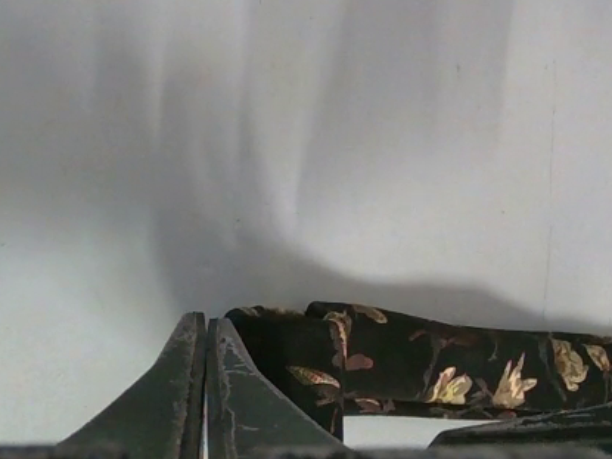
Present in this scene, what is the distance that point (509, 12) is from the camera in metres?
0.260

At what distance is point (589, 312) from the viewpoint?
13.37 inches

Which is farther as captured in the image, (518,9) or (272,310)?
(518,9)

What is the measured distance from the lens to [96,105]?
151 mm

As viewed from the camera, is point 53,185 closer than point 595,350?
Yes

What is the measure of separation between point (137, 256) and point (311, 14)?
0.090m

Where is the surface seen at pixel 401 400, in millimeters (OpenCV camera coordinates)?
(33, 61, 231)

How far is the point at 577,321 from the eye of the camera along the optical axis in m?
0.333

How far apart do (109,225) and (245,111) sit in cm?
5.2

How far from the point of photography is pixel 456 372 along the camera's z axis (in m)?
0.250

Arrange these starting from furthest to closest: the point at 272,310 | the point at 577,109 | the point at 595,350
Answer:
the point at 595,350 → the point at 577,109 → the point at 272,310

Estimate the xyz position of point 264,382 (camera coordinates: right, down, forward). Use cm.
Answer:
(-0.7, 2.4, 9.9)

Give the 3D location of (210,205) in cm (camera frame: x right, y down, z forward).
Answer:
(-2.8, -0.7, 17.8)

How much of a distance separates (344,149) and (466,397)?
0.375 ft

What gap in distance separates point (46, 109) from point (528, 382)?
0.229 meters

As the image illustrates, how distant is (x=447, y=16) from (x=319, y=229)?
0.302ft

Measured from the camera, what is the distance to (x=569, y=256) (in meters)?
0.318

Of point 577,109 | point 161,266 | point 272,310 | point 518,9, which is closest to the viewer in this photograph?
point 161,266

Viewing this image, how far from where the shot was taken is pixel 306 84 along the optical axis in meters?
0.196

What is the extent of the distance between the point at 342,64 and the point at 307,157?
3.2 cm

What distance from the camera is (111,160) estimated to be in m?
0.155

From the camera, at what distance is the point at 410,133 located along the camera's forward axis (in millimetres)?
230

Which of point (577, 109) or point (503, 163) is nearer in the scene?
point (503, 163)
